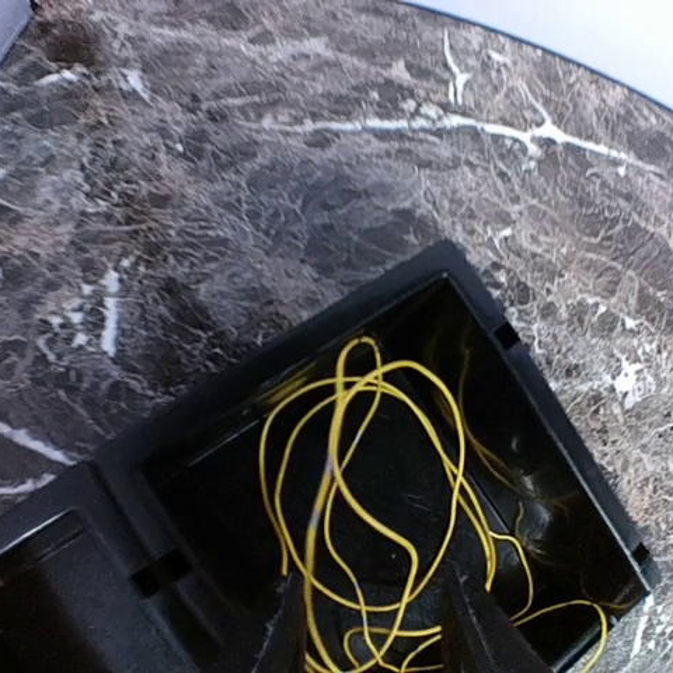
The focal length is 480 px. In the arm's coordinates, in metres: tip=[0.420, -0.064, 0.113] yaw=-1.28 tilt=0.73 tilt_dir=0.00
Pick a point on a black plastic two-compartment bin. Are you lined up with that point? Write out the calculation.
Black plastic two-compartment bin: at (139, 564)
Going straight down, the gripper lands at: (314, 537)
Offset right in the image: about -0.054 m
Offset up in the image: about 0.001 m
Image right, in the arm's axes = (cos(yaw), sin(yaw)) = (cos(-1.28), sin(-1.28)) = (0.287, -0.958)
Image up, in the arm's axes = (-sin(yaw), cos(yaw)) = (0.958, 0.287)
Move = offset right * image right + offset up * image up = -0.054 * (0.287, -0.958) + 0.001 * (0.958, 0.287) = (-0.015, 0.052) m
Target = tip + move = (0.420, -0.064) + (-0.015, 0.052) = (0.405, -0.012) m
Length of the move = sqrt((-0.015)^2 + 0.052^2) = 0.054 m
Lined up (within 0.02 m)? 0.054 >= 0.02, so no
